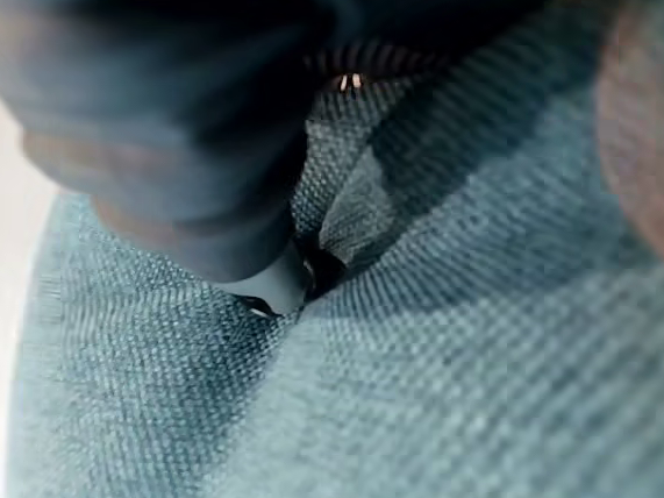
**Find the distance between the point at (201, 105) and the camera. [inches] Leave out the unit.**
1.9

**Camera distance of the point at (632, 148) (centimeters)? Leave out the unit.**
5.9

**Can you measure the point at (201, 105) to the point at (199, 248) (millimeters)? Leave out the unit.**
32

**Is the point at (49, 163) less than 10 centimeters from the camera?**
yes

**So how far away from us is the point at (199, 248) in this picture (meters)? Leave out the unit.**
0.073

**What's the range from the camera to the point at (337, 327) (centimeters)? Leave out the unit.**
8.2

